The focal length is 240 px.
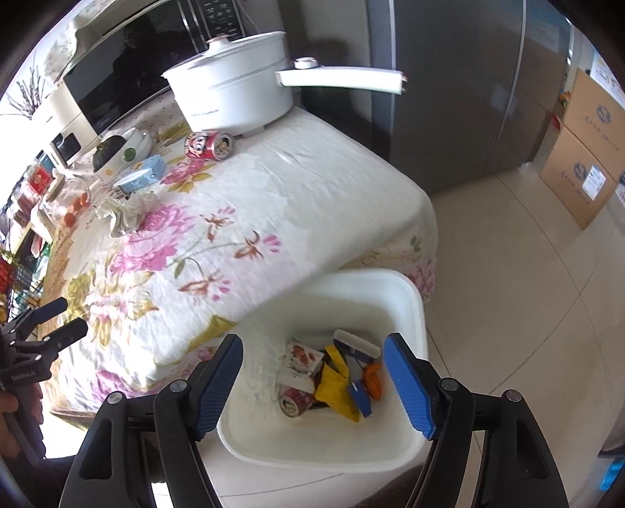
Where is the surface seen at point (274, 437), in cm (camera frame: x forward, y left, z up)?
(28.2, 5.6, -23.0)

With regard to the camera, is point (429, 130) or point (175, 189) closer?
point (175, 189)

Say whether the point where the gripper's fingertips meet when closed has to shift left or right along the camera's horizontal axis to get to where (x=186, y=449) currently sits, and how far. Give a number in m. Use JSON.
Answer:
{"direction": "left", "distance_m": 0.035}

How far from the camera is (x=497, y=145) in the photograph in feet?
1.591

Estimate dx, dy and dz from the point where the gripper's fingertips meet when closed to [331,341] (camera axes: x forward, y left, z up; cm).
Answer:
(33.6, -3.4, -9.6)

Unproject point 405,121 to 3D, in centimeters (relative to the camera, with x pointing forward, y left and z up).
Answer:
(35.7, -16.9, 28.5)

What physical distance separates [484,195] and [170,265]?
836 mm

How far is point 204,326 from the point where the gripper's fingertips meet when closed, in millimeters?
134

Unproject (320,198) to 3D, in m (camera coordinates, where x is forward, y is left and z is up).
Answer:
(0.266, -0.007, 0.088)

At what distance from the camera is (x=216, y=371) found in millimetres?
81

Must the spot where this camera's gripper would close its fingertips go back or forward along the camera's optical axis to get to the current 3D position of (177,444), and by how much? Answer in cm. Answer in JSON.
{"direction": "back", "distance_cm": 8.4}

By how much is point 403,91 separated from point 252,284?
33.9 cm

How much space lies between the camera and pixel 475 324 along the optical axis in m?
0.453

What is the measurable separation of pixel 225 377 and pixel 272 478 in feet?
1.622

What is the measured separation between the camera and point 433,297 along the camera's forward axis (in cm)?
49.6

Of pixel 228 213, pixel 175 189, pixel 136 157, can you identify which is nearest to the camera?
pixel 228 213

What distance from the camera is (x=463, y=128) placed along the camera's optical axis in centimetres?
40.1

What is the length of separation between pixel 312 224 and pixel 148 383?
267 millimetres

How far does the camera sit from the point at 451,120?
1.234 feet

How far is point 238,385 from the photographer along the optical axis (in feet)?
0.838

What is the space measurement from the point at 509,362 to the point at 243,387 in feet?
1.873

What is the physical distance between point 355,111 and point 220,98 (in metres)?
0.308

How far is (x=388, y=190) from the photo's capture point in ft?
0.847

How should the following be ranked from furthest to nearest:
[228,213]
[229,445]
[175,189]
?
[175,189] > [228,213] > [229,445]

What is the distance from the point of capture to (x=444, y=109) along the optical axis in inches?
13.63

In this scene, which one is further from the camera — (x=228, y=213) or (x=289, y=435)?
(x=289, y=435)

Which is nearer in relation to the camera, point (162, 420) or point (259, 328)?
point (162, 420)
